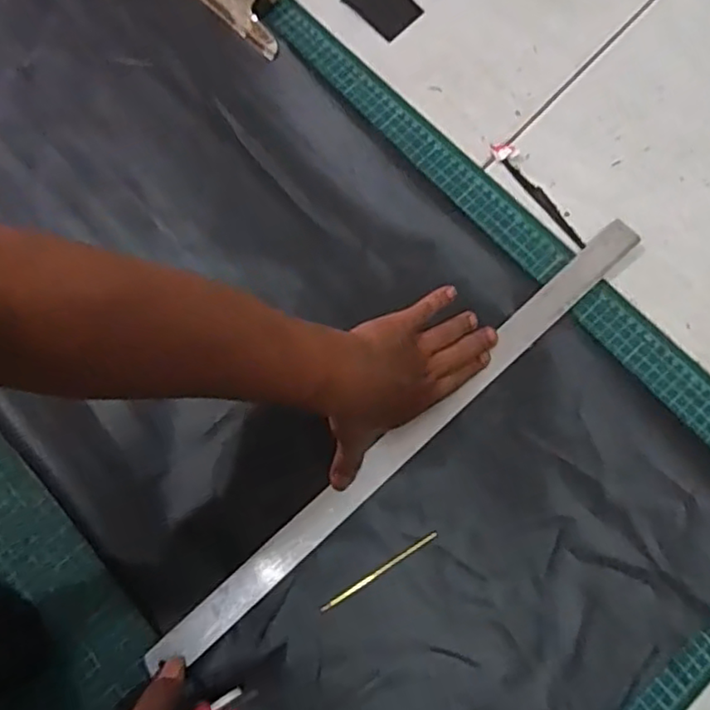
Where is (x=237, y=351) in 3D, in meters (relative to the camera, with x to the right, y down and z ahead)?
(-0.063, -0.002, 0.345)

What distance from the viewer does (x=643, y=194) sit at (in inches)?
22.89

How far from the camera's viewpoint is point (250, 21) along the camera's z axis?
23.85 inches

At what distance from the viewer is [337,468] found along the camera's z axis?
19.81 inches

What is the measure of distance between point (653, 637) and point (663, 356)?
22.2 centimetres

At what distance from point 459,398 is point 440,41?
0.347 meters

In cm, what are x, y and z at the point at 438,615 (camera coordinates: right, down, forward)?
(6.4, 20.0, 49.7)

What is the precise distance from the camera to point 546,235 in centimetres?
57.0

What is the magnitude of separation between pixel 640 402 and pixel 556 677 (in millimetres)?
224

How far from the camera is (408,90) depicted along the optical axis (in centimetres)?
61.9

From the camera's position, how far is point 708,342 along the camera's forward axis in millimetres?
551

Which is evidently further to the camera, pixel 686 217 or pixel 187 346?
pixel 686 217

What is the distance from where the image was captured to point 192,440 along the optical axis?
0.532 metres

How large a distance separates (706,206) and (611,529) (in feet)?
0.985

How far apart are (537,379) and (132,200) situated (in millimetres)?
379

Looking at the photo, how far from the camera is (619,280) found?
560 millimetres

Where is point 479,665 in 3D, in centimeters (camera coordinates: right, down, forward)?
(9.3, 23.1, 48.0)

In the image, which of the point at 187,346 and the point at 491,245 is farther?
the point at 491,245

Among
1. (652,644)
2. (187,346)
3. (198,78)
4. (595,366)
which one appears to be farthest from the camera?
(198,78)

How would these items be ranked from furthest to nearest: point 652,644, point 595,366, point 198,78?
1. point 198,78
2. point 595,366
3. point 652,644

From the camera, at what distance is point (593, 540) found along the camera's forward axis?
1.640ft

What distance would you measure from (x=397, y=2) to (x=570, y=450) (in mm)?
461

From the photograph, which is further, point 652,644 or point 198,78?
point 198,78
